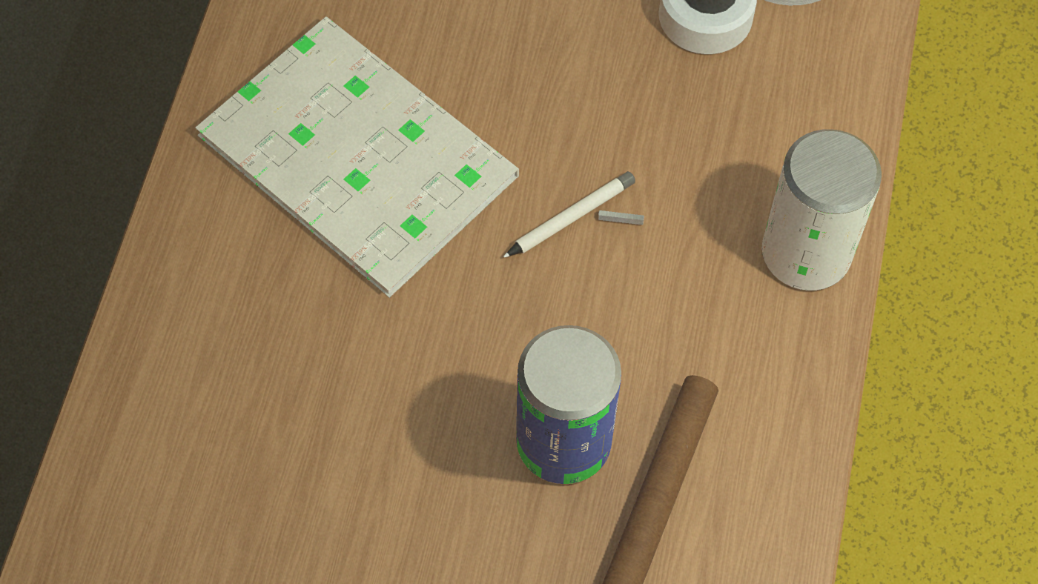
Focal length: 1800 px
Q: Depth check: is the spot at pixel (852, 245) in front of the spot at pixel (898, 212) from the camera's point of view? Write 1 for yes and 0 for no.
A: 1
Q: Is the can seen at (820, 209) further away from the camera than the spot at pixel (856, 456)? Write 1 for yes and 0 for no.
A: 0
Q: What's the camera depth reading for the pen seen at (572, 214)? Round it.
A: Close to 1.3 m.
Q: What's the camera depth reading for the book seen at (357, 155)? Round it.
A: The depth is 1.3 m.
